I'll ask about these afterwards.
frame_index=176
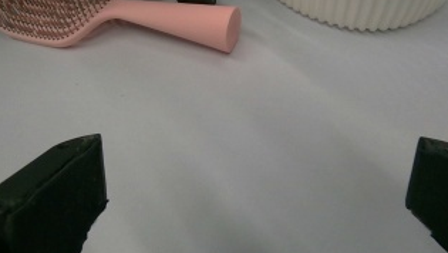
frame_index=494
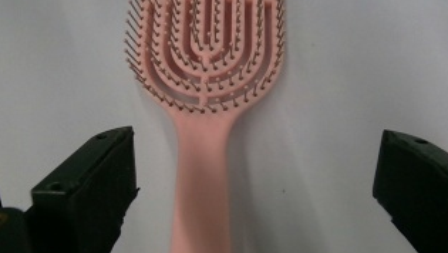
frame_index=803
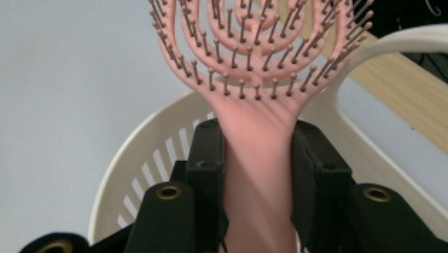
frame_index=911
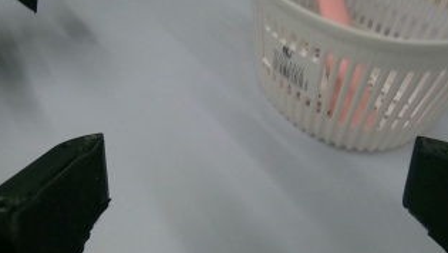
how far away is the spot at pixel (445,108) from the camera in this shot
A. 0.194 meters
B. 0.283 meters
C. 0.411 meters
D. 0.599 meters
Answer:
A.
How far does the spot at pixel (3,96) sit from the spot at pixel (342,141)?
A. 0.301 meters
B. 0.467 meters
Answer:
A.
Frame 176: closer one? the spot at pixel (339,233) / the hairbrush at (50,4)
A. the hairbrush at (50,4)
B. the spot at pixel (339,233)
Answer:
B.
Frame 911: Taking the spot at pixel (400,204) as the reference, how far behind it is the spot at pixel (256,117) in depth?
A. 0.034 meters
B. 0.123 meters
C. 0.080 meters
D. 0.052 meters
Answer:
D.
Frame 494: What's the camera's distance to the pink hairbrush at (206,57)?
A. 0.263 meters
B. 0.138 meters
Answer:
B.
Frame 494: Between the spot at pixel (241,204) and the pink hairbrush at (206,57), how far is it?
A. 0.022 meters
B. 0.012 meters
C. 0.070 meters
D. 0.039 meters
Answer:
C.
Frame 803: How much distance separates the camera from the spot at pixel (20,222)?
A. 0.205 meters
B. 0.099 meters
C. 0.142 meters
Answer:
A.
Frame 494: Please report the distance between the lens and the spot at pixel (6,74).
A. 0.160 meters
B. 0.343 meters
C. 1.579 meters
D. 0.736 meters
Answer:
A.
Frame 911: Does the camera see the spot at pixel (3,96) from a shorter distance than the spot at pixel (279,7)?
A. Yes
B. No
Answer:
B.
